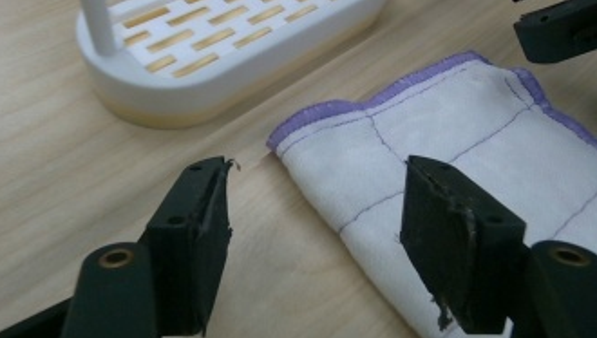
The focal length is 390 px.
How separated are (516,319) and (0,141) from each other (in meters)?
0.166

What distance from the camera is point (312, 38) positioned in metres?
0.174

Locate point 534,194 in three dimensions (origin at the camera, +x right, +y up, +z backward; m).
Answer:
(0.100, -0.011, -0.170)

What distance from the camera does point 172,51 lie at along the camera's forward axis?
0.160 m

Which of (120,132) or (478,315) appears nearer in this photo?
(478,315)

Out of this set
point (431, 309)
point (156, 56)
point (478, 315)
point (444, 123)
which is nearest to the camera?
point (478, 315)

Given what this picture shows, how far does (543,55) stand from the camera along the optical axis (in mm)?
166

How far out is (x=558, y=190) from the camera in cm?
17.3

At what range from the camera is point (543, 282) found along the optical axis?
63 mm

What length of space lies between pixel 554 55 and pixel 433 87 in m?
0.049

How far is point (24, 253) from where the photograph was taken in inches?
4.76

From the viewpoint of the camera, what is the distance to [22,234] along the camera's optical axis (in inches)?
4.87

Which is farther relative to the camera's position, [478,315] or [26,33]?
[26,33]

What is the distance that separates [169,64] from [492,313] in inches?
5.46

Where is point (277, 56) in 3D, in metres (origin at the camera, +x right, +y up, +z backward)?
(-0.009, 0.047, -0.163)

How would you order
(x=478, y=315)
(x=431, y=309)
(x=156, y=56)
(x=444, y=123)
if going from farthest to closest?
(x=444, y=123) > (x=156, y=56) > (x=431, y=309) > (x=478, y=315)

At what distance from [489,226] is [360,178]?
0.083m

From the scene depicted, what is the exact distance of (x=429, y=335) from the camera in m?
0.130

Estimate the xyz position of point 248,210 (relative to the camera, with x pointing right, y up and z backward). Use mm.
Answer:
(-18, -15, -144)

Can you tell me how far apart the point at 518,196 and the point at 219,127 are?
0.127 m

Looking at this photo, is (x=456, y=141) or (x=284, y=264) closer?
(x=284, y=264)

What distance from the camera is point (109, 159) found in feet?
0.469

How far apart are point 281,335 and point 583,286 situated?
0.287 ft
